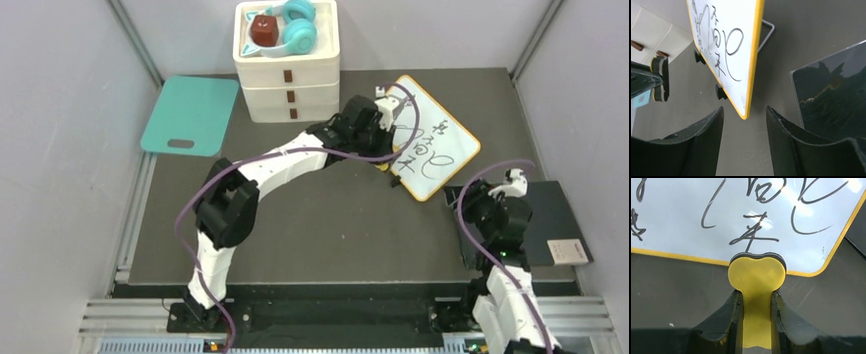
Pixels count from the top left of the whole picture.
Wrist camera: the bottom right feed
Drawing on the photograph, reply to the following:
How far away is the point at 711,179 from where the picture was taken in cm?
18.7

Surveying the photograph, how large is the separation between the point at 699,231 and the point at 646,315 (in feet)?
0.39

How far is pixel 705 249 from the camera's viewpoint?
0.23 m

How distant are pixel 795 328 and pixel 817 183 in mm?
166

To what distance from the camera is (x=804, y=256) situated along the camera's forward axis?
24.9cm

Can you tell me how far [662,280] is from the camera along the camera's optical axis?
24.7 cm

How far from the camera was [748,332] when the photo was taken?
0.14 meters

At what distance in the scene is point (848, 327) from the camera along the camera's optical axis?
1.023ft

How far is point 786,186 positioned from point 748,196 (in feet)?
0.12

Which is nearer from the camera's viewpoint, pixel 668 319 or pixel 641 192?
pixel 641 192

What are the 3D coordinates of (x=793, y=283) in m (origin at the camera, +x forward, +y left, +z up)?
(0.290, -0.064, -0.025)

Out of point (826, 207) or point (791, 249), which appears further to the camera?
point (791, 249)

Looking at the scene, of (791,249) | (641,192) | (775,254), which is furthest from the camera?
(791,249)

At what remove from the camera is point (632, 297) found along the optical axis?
0.24 m

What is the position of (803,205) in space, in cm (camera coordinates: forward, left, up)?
(21.0, -5.7, 6.4)

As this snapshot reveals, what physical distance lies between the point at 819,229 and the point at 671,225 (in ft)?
0.52

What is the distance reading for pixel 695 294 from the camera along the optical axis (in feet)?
0.84
